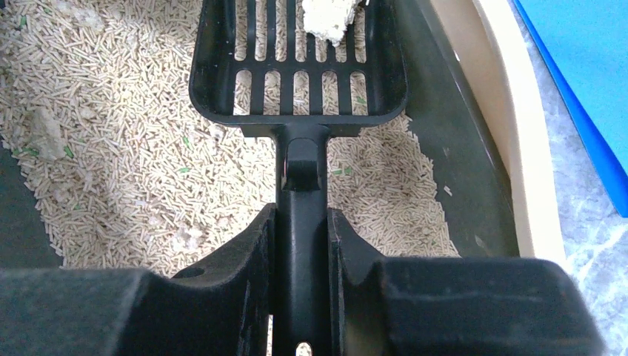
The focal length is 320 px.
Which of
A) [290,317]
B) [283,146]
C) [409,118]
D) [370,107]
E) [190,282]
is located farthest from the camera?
[409,118]

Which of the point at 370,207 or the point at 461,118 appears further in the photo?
the point at 370,207

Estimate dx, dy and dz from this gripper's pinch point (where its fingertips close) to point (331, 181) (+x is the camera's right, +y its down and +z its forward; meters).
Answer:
(0.013, -0.016, 0.059)

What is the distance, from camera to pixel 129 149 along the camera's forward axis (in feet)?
0.612

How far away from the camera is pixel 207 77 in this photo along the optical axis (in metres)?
0.156

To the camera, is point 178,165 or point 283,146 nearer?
point 283,146

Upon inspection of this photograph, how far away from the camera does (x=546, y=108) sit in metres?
0.261

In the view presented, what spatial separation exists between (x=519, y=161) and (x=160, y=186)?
185 millimetres

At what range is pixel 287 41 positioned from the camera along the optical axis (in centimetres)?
18.3

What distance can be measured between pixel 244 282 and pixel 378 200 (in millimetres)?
142

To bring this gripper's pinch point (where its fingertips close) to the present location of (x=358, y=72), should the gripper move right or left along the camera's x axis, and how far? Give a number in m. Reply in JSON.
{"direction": "right", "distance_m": 0.028}

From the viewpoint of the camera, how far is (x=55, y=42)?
0.586 feet

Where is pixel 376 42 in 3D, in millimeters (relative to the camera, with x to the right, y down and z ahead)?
(32, -76, 181)

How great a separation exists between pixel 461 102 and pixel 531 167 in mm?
59

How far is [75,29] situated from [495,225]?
0.264 metres

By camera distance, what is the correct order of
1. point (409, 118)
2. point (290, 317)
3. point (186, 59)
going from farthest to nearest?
point (409, 118), point (186, 59), point (290, 317)

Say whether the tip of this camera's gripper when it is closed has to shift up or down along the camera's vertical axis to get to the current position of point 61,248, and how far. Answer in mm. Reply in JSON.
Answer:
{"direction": "down", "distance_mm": 22}

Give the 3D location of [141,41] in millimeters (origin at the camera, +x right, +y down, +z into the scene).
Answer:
(-106, -80, 190)

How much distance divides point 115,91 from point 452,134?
0.670 ft

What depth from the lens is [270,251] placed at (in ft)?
0.414

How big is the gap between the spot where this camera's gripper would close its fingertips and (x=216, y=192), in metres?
0.075

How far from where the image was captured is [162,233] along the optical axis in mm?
185

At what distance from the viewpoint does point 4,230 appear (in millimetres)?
156

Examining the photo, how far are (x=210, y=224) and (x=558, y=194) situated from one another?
0.270m

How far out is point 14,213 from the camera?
0.166 metres

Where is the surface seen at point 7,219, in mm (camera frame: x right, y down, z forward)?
(-157, 21, 160)

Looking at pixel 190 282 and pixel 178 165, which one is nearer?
pixel 190 282
